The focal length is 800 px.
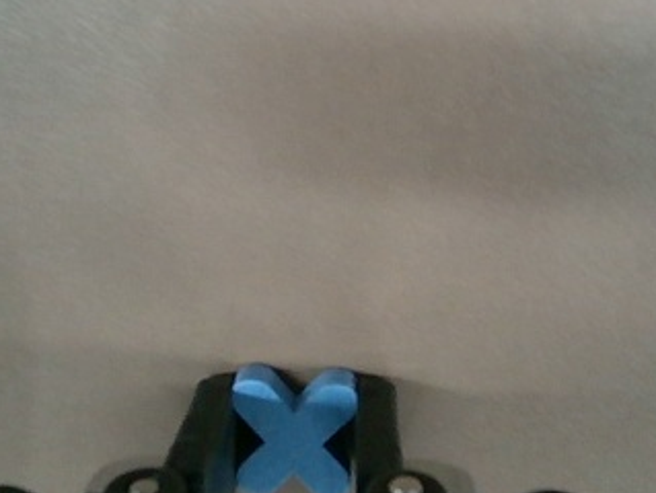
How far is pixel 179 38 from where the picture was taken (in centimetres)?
14.4

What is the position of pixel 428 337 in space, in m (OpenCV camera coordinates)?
(0.020, 0.017, 0.157)

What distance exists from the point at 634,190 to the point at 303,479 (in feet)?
0.27

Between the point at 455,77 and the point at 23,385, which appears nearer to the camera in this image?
the point at 455,77

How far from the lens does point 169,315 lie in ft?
0.52

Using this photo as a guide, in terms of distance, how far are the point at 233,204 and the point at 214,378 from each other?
0.117 ft

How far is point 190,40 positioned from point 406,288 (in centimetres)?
6.2

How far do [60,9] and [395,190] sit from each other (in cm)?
7.1

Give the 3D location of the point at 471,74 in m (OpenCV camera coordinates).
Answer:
(0.026, -0.031, 0.143)

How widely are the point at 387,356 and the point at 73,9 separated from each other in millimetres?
89

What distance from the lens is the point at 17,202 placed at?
154 millimetres

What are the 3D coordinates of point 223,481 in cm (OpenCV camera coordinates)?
(-1.9, 4.2, 14.9)

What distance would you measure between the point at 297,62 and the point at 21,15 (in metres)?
0.05

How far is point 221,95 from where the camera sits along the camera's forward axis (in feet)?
0.48

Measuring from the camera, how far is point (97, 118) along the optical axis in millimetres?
149

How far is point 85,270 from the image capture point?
157 millimetres

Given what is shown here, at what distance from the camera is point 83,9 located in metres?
0.14

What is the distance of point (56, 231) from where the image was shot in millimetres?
155

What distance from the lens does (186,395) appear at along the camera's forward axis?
163 mm
